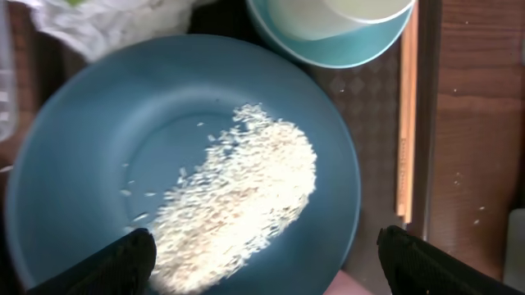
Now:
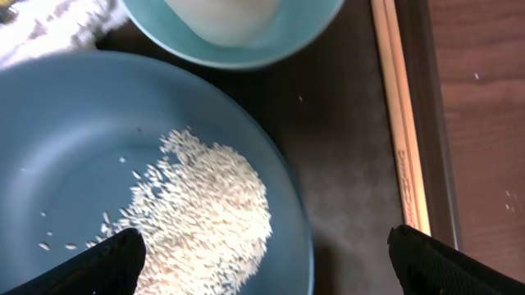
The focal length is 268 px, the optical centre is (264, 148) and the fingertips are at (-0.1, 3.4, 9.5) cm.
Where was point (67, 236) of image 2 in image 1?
[147, 184]
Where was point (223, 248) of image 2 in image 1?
[276, 200]
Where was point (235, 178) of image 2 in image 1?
[294, 147]
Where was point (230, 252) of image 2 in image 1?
[280, 204]
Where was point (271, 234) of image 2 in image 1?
[314, 191]
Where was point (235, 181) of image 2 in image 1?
[293, 150]
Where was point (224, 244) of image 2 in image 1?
[277, 197]
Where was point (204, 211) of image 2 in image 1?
[266, 171]
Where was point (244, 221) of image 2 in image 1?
[295, 181]
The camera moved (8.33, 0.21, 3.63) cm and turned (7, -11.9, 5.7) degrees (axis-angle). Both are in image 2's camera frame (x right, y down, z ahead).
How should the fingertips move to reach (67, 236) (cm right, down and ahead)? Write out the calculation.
In image 1: (147, 184)
Lens distortion: small
Without the rotation = (147, 184) rotated by (-7, 11.9, -5.7) degrees = (212, 223)
Shift in x = 212 - 67 = 145 px
Pixels from centre = 212 - 264 = -52 px
Depth = (focal length * move right - pixels from centre * move ahead) / shift = (268 * 8.33 - (-52) * 3.63) / 145 = (2232.44 - (-188.76)) / 145 = 2421.2 / 145 = 16.7 cm
Right of the camera: about -12.5 cm
Down from the camera: about 5.6 cm
Offset = (right, down, depth) - fingertips = (-12.5, 5.6, 16.7) - (-0.1, 3.4, 9.5) = (-12.4, 2.2, 7.2) cm
Would closing now pinch that exact spot? no
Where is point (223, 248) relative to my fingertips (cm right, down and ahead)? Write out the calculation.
In image 1: (276, 200)
Lens distortion: small
Without the rotation = (276, 200) rotated by (-7, 11.9, -5.7) degrees = (342, 233)
Shift in x = 342 - 223 = 119 px
Pixels from centre = 342 - 264 = 78 px
Depth = (focal length * move right - pixels from centre * move ahead) / shift = (268 * 8.33 - 78 * 3.63) / 119 = (2232.44 - 283.14) / 119 = 1949.3 / 119 = 16.4 cm
Right of the camera = (x - centre x) * depth / focal length = (223 - 264) * 16.4 / 268 = -2.5 cm
Down from the camera = (y - centre y) * depth / focal length = (248 - 148) * 16.4 / 268 = 6.1 cm
Offset = (right, down, depth) - fingertips = (-2.5, 6.1, 16.4) - (-0.1, 3.4, 9.5) = (-2.4, 2.7, 6.9) cm
Would closing now pinch that exact spot? no
